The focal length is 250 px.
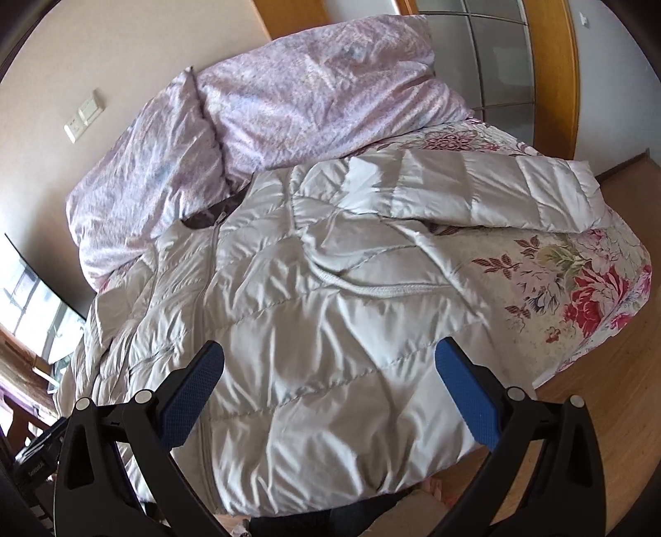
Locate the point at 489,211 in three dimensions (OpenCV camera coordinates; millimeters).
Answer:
(183, -65, 245)

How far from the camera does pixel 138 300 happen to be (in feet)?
1.222

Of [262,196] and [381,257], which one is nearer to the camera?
[381,257]

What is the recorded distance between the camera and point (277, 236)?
339 mm

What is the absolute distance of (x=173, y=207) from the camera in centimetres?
49.7

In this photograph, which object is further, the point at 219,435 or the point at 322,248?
the point at 322,248

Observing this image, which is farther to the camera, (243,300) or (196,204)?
(196,204)

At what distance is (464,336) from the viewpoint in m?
0.161

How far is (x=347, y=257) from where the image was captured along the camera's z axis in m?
0.254

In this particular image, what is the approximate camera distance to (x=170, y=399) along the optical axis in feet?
0.213

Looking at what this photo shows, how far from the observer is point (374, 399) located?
169mm

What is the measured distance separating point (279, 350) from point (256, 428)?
7.4 centimetres

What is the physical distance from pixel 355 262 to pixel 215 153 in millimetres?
459

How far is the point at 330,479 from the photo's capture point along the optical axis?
12.8cm

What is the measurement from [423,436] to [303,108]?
1.762 feet

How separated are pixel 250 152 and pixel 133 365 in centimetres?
46.0

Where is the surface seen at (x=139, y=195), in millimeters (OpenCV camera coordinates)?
(-475, -182, 487)
